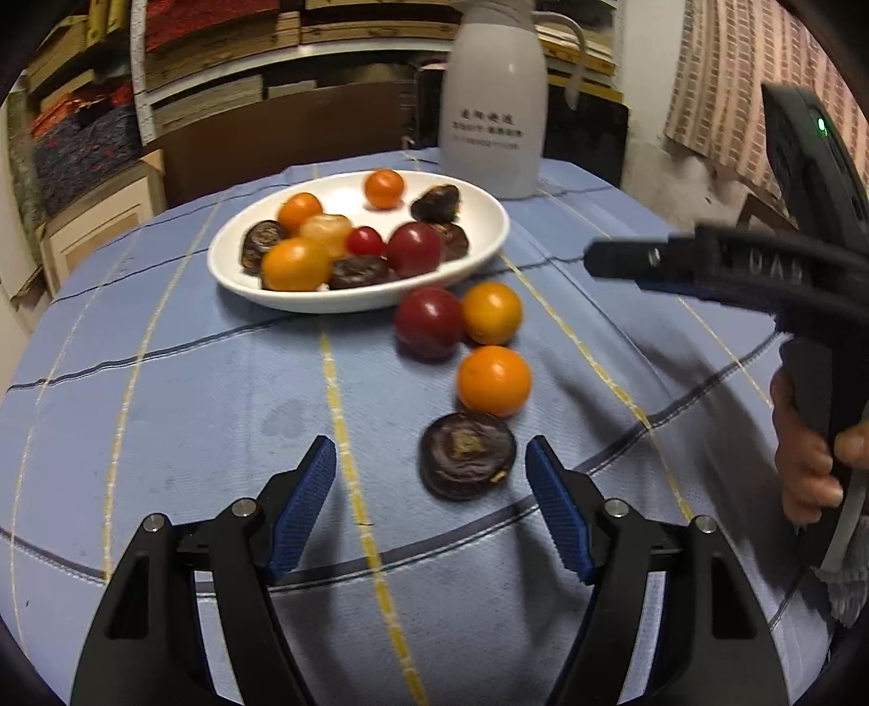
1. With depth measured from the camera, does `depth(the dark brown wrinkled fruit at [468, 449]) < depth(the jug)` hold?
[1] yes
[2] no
1
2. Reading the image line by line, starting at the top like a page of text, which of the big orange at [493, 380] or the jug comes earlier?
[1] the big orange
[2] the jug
2
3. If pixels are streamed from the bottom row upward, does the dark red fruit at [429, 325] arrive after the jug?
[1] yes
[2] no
2
